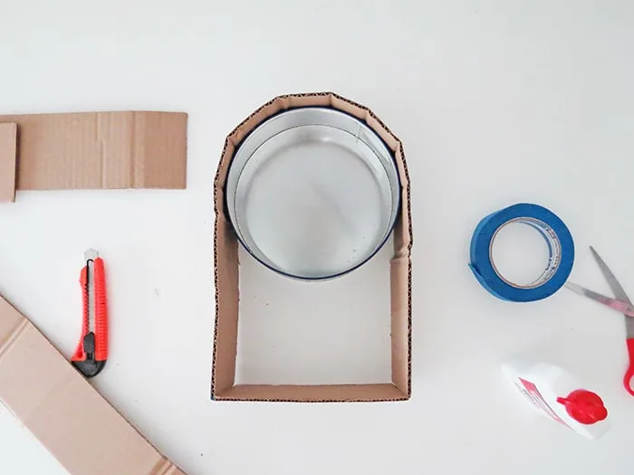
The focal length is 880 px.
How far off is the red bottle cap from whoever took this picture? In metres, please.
around 0.888m
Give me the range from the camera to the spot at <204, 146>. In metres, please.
around 1.031m
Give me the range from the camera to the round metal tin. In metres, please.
around 1.009m
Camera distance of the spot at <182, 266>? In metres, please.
around 1.022m
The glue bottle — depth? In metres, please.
around 0.913m
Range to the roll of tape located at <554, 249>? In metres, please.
around 0.995m
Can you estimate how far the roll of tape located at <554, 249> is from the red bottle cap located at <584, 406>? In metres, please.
around 0.190m
